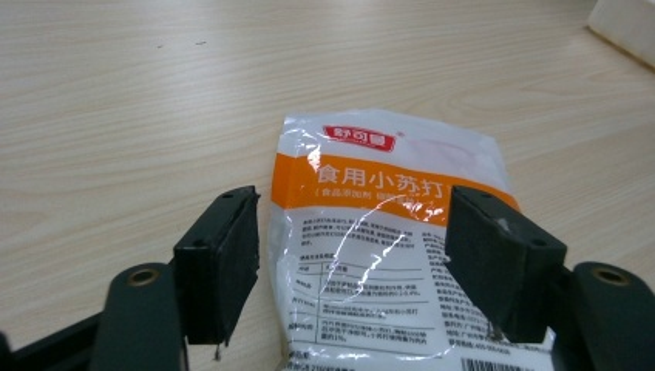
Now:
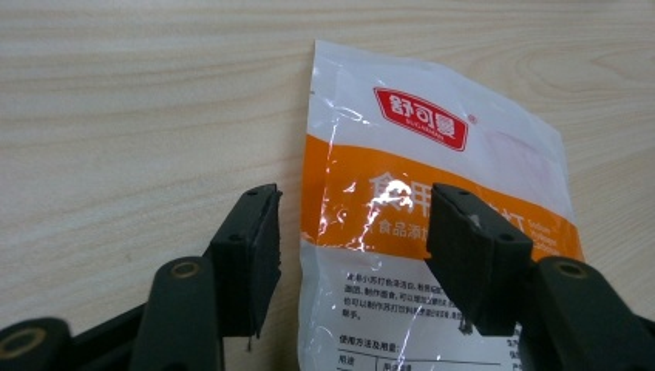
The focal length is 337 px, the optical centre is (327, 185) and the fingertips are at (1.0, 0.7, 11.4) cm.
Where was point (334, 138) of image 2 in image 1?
[295, 153]
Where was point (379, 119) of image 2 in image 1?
[326, 141]
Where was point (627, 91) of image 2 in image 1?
[563, 104]
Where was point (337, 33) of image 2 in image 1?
[304, 106]
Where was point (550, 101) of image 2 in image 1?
[483, 119]
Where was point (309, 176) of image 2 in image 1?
[278, 175]
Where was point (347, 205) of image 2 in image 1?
[304, 186]
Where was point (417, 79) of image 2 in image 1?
[356, 118]
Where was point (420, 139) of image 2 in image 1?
[357, 148]
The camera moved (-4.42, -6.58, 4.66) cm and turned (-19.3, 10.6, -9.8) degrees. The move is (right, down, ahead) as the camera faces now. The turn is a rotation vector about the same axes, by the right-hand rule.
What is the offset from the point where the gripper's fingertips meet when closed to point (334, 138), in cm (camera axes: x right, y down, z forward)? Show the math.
Match in image 1: (295, 153)
Lens distortion: small
With the camera's turn undone = (295, 153) rotated by (19.3, -10.6, 9.8) degrees = (241, 15)
Shift in y = 15 - 138 = -123 px
Pixels from centre = 15 - 185 = -170 px
Depth = (focal length * move down - pixels from centre * move ahead) / shift = (337 * (-6.58) - (-170) * 4.66) / (-123) = (-2217.46 - (-792.2)) / (-123) = -1425.26 / (-123) = 11.6 cm
Right of the camera = (x - centre x) * depth / focal length = (334 - 327) * 11.6 / 337 = 0.2 cm
Down from the camera = (y - centre y) * depth / focal length = (138 - 185) * 11.6 / 337 = -1.6 cm
From the fingertips = (right, down, depth) - fingertips = (0.2, -1.6, 11.6) - (1.0, 0.7, 11.4) = (-0.8, -2.3, 0.2) cm
If I closed now, would that point be between the fingertips? no
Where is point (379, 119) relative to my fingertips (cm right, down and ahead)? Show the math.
Match in image 1: (326, 141)
Lens distortion: small
With the camera's turn undone = (326, 141) rotated by (19.3, -10.6, 9.8) degrees = (278, 8)
Shift in y = 8 - 119 = -111 px
Pixels from centre = 8 - 185 = -177 px
Depth = (focal length * move down - pixels from centre * move ahead) / shift = (337 * (-6.58) - (-177) * 4.66) / (-111) = (-2217.46 - (-824.82)) / (-111) = -1392.64 / (-111) = 12.5 cm
Right of the camera = (x - centre x) * depth / focal length = (379 - 327) * 12.5 / 337 = 1.9 cm
Down from the camera = (y - centre y) * depth / focal length = (119 - 185) * 12.5 / 337 = -2.4 cm
From the fingertips = (right, down, depth) - fingertips = (1.9, -2.4, 12.5) - (1.0, 0.7, 11.4) = (0.9, -3.1, 1.1) cm
If I closed now, would that point be between the fingertips? no
